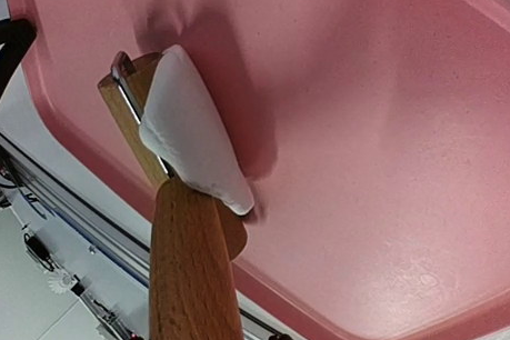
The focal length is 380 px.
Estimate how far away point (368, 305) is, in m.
0.181
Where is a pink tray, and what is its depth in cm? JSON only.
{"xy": [402, 120], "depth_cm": 10.9}
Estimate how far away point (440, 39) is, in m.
0.086
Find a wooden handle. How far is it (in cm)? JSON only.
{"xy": [193, 296], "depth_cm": 9.9}
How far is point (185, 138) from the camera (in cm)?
14.0
